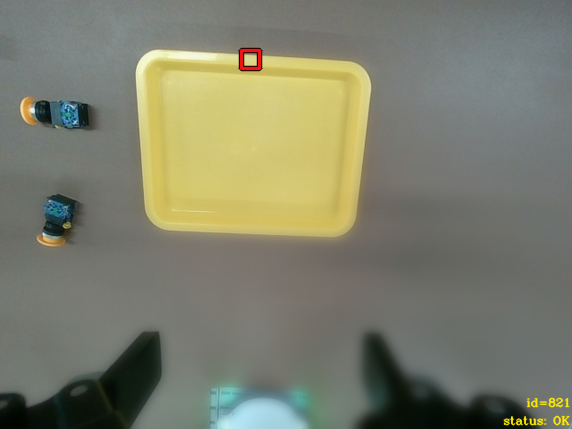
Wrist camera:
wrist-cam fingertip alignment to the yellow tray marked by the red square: Left by 4 centimeters and up by 24 centimeters.
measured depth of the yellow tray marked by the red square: 48 centimeters.
